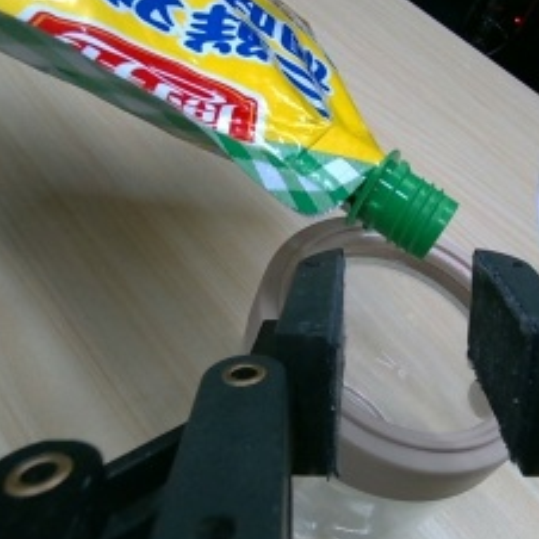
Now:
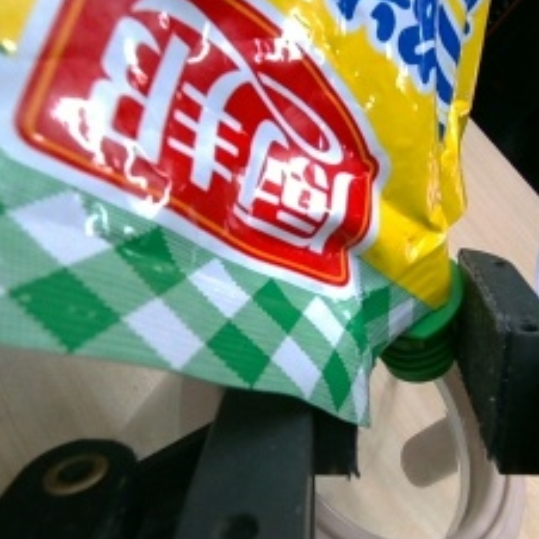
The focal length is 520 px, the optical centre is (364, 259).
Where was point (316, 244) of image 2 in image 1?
moved
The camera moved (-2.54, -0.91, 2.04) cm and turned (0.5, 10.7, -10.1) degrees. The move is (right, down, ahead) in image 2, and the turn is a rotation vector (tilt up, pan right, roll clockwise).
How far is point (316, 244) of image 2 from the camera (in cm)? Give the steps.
In image 1: it moved, so can't triangulate
Depth by eye: about 6.9 cm
